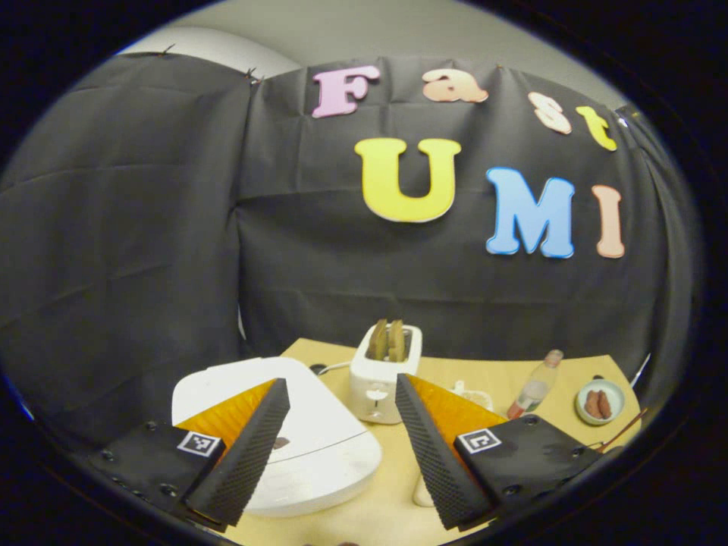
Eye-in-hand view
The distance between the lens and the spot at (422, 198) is sixty-four centimetres.
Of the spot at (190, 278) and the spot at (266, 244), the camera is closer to the spot at (190, 278).
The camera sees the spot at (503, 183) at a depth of fifty-eight centimetres.
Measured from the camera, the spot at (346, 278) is seventy-four centimetres away.
